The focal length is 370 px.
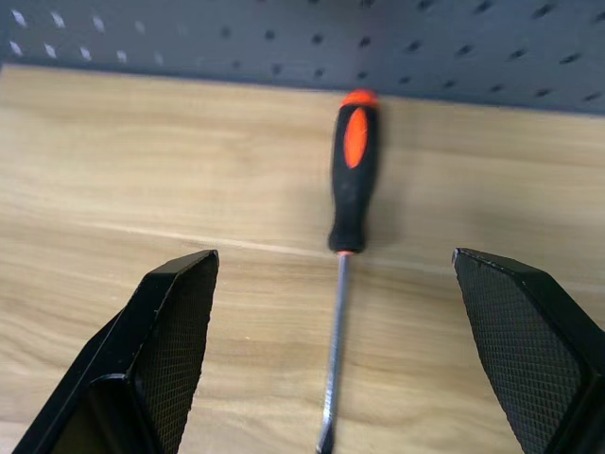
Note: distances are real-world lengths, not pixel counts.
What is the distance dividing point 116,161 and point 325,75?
13.8 cm

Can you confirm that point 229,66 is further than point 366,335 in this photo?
Yes

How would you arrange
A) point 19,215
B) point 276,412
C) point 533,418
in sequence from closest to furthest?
1. point 533,418
2. point 276,412
3. point 19,215

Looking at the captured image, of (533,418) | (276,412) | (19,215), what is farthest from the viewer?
(19,215)

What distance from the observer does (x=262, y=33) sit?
0.700 feet

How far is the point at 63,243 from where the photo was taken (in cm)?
21.2

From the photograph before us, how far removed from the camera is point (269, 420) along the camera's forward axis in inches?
6.78

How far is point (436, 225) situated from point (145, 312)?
0.16 m

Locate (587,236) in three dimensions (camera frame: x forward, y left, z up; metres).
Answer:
(0.190, -0.147, -0.004)

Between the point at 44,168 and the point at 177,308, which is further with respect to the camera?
the point at 44,168

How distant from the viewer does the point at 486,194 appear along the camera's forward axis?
0.20 metres

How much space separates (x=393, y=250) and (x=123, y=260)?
0.15m

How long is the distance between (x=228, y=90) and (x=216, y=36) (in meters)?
0.03

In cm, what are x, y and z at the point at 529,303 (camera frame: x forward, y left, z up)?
(7.0, -4.3, -1.4)

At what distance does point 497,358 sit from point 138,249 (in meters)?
0.18

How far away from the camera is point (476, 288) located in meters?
0.09

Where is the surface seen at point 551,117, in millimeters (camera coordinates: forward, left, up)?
(214, -145, 65)

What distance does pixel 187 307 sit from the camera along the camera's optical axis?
0.08 metres

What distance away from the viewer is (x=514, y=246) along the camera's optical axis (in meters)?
0.19

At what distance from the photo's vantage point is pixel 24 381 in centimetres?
18.8

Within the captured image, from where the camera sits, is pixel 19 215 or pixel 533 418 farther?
pixel 19 215

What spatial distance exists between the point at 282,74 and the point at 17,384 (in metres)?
0.23

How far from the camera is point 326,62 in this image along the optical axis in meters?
0.22
